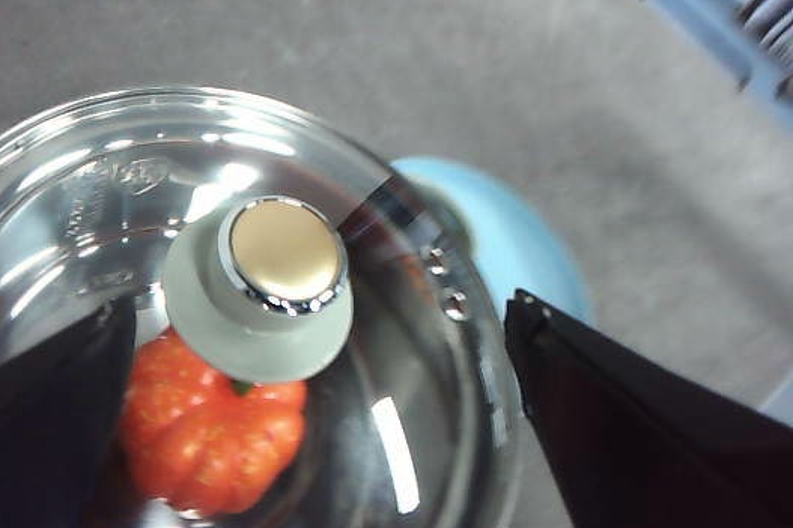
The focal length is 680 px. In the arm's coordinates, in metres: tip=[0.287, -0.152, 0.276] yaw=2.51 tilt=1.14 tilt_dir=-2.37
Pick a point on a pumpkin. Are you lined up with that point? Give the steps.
Pumpkin: at (199, 432)
Where the gripper would land if lowered straight down: below the picture
Offset right in the picture ≈ 0.006 m
Offset up in the picture ≈ 0.039 m
Picture right, in the arm's axes = (cos(yaw), sin(yaw)) = (cos(2.51), sin(2.51)) = (-0.807, 0.590)
Picture up, in the arm's axes = (-sin(yaw), cos(yaw)) = (-0.590, -0.807)
Move = offset right × picture right + offset up × picture up = 0.006 × (-0.807, 0.590) + 0.039 × (-0.590, -0.807) = (-0.028, -0.028) m
New position = tip + move = (0.287, -0.152) + (-0.028, -0.028) = (0.259, -0.180) m
Distance to move = √((-0.028)² + (-0.028)²) = 0.040 m
Lined up (within 0.02 m)? 0.040 ≥ 0.02, so no
